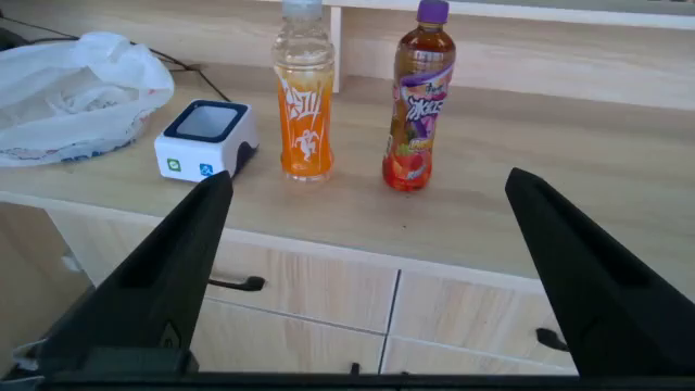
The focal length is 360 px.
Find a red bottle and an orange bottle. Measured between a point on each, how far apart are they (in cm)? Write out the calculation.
Red bottle: at (418, 103), depth ≈ 37.9 cm
Orange bottle: at (303, 98), depth ≈ 38.7 cm
Offset across the image ≈ 12.4 cm
Depth offset = 38.7 - 37.9 = 0.8 cm
Total distance = √(offset across the image² + depth offset²) = √(12.4² + 0.8²) = 12.4 cm
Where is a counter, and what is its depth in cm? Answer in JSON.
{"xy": [478, 209], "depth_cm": 43.9}
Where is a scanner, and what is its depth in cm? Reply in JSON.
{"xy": [205, 137], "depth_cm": 44.1}
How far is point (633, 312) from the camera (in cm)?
7.0
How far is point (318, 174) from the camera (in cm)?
45.1
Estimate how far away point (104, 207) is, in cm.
43.6
